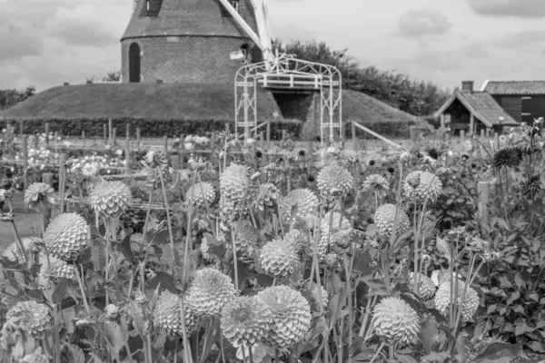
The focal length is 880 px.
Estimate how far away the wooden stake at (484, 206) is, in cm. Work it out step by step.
Edges: (485, 181), (485, 226)
Real span ≈ 34.0 cm
Span in the image = 226 − 181 = 45 px
Distance = focal length × real span ÷ span in the image = 880 × 34.0 ÷ 45 = 664.9 cm
